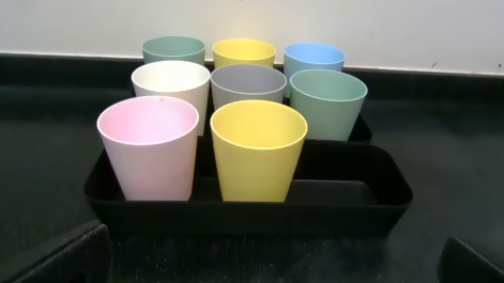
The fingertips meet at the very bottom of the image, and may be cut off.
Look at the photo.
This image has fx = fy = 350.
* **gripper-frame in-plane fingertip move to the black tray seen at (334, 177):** right: 63 millimetres, down: 114 millimetres
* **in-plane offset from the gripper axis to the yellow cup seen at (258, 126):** left: 12 millimetres, down: 47 millimetres
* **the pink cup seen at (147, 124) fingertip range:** 220 millimetres
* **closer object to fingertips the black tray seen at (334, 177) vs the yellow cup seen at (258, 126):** the yellow cup
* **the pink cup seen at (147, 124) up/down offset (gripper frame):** down: 41 millimetres
